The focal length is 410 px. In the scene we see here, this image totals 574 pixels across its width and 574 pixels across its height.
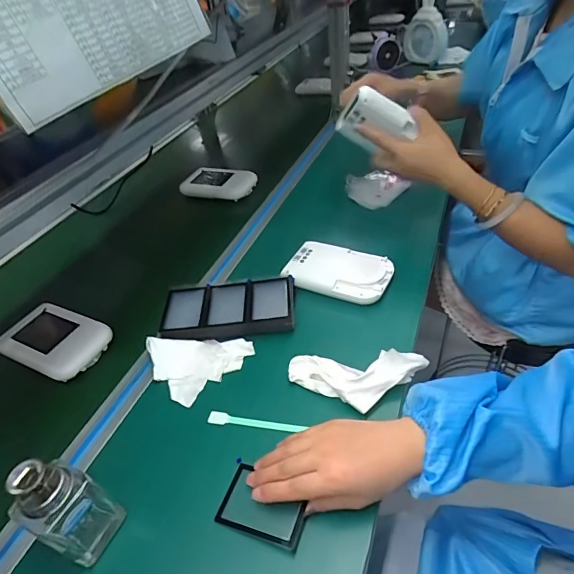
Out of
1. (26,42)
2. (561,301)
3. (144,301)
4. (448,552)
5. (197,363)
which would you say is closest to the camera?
(26,42)

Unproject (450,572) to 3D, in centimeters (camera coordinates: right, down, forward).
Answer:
(16.6, 28.8, 41.2)

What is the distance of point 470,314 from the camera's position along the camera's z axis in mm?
820

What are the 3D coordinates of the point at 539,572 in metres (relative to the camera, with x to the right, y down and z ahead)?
(0.245, 0.277, 0.395)

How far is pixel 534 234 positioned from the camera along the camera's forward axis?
1.789ft

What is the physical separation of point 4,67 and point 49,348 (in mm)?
367

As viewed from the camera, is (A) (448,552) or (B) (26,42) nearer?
(B) (26,42)

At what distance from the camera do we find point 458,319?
0.846 metres

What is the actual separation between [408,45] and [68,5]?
1.190 m

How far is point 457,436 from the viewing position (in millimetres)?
346

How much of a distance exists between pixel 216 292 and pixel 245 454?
24.1 centimetres

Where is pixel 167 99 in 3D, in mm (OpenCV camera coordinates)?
(-242, -381, 830)

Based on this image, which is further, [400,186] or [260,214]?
[260,214]

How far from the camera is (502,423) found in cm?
35.4

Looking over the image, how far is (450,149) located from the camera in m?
0.552

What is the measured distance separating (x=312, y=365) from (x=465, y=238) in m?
0.497

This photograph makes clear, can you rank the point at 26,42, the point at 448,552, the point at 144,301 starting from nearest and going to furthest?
the point at 26,42, the point at 448,552, the point at 144,301

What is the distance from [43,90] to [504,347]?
2.825 ft

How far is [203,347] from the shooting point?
1.796ft

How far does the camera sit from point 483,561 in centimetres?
41.7

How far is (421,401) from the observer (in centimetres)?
37.5

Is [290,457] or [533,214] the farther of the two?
[533,214]

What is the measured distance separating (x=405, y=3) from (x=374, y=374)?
2377 mm
